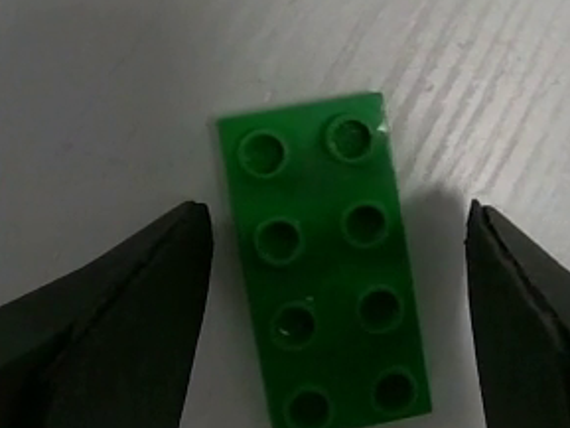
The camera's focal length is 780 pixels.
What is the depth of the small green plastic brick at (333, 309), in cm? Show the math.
True span ~ 6.2 cm
Endpoints: (298, 107), (354, 426)
Apparent span = sqrt((354 - 298)**2 + (426 - 107)**2) = 324 px
Distance = focal length * true span / apparent span = 780 * 6.2 / 324 = 14.9 cm
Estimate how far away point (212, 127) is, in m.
0.150
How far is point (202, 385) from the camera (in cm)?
15.2
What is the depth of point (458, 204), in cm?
15.7
